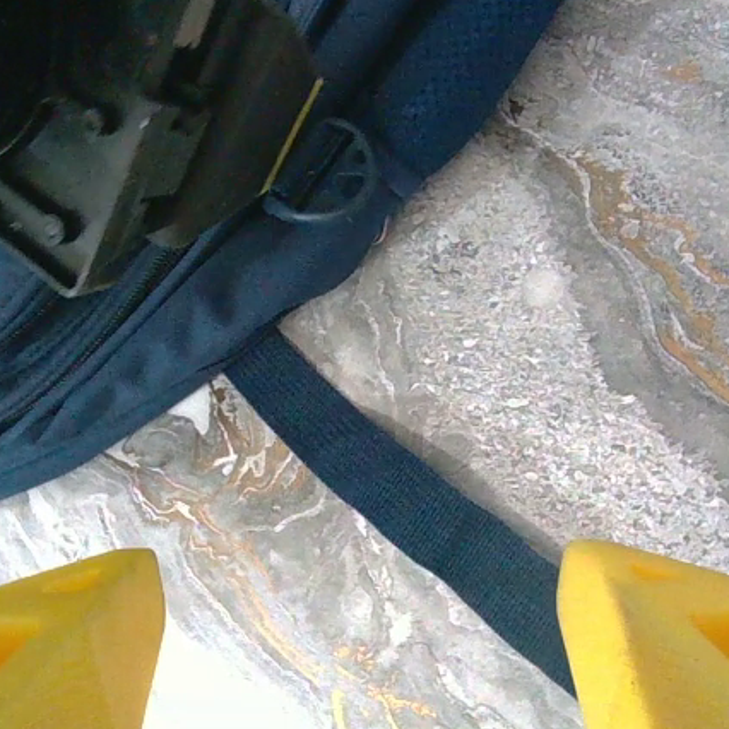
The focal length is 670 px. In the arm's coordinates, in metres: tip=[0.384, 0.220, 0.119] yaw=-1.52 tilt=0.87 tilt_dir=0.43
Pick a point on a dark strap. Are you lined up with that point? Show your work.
Dark strap: pixel (459, 541)
Spot straight below the gripper: (510, 564)
Error right in the image: about -0.014 m
Error up in the image: about 0.006 m
Image right, in the arm's axes = (cos(yaw), sin(yaw)) = (cos(-1.52), sin(-1.52)) = (0.051, -0.999)
Image up, in the arm's axes = (-sin(yaw), cos(yaw)) = (0.999, 0.051)
Move = error right * image right + error up * image up = -0.014 * (0.051, -0.999) + 0.006 * (0.999, 0.051) = (0.005, 0.014) m
Target = tip + move = (0.384, 0.220) + (0.005, 0.014) = (0.389, 0.234) m
Length of the move = sqrt(0.005^2 + 0.014^2) = 0.015 m
Lined up (within 0.02 m)? 0.015 < 0.02, so yes
